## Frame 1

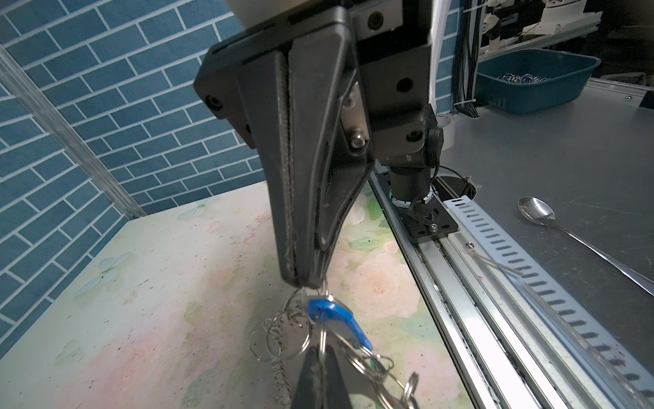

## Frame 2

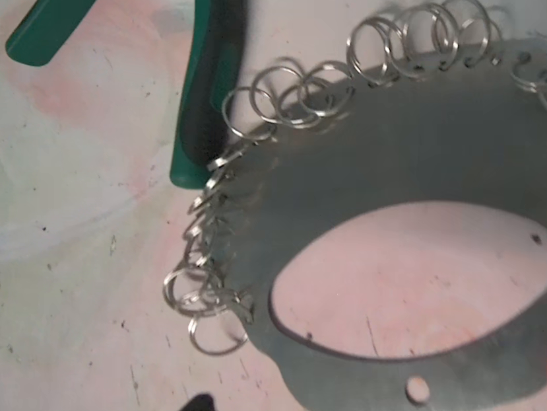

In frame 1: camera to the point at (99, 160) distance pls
About 65.2 centimetres
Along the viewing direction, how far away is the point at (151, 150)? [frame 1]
About 64.4 centimetres
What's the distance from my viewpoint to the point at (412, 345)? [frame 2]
About 15.9 centimetres
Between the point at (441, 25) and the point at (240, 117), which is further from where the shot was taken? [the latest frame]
The point at (240, 117)
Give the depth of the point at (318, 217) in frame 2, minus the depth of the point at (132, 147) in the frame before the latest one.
-45.2 centimetres
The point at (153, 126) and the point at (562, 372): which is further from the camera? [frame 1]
The point at (153, 126)
